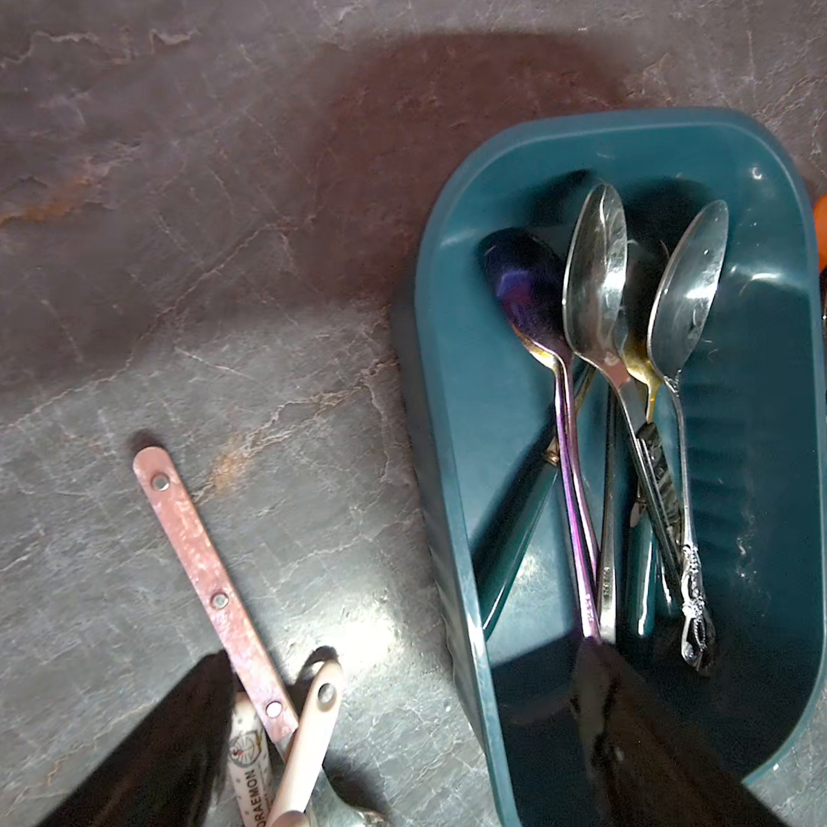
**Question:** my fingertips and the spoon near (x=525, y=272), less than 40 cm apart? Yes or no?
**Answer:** yes

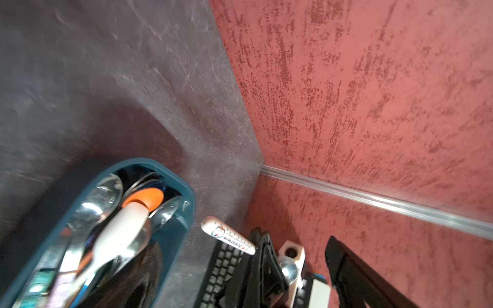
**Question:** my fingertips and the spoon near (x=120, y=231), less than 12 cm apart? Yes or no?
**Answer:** no

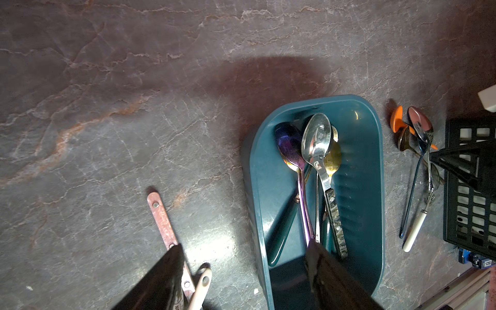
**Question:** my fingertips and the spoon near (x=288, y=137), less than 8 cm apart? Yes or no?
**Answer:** no

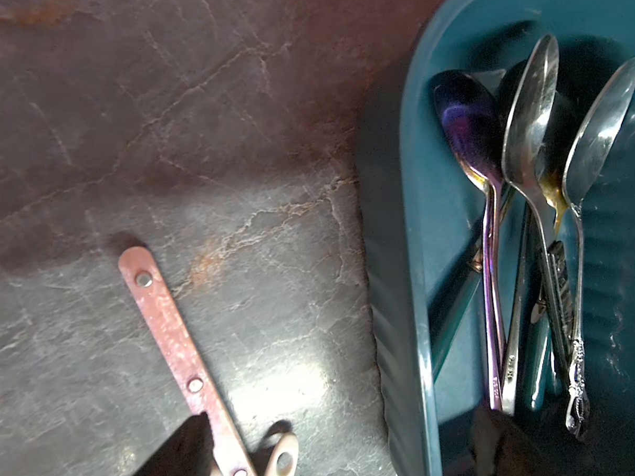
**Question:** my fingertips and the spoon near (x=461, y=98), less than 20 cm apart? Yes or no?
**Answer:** yes

